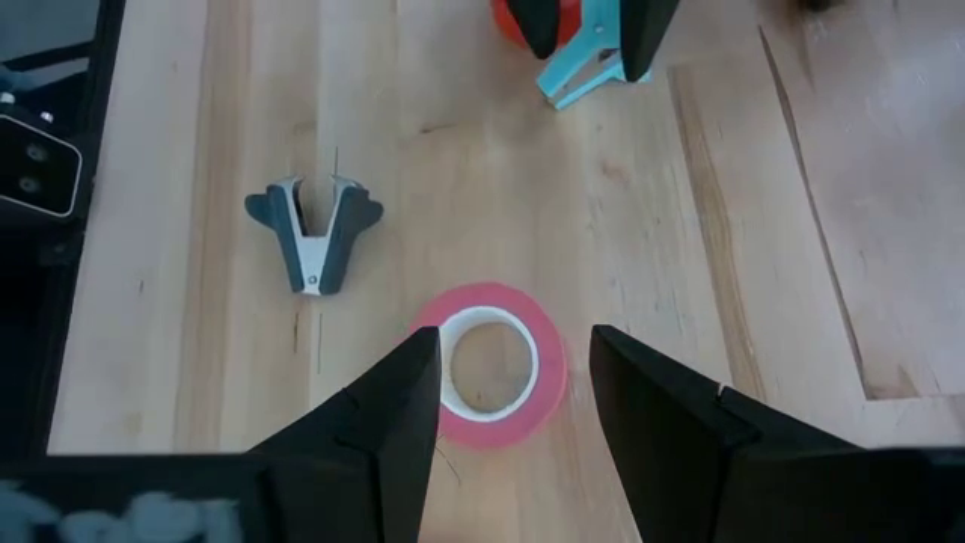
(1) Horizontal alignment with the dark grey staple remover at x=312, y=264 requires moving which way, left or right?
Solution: For the dark grey staple remover at x=312, y=264, it's left.
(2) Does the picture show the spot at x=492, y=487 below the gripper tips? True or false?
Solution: True.
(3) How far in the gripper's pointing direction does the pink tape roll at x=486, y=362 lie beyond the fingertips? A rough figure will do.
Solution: Still 9cm.
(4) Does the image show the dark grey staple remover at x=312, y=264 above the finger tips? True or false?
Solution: True.
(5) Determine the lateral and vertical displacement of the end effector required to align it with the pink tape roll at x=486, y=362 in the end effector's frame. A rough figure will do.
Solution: In the gripper's frame, pointing the fingers straight at the pink tape roll at x=486, y=362 calls for a shift of 1cm left and 5cm down.
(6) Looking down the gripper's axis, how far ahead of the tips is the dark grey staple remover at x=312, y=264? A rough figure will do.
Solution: About 11cm.
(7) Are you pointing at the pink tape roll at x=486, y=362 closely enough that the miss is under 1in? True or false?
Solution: False
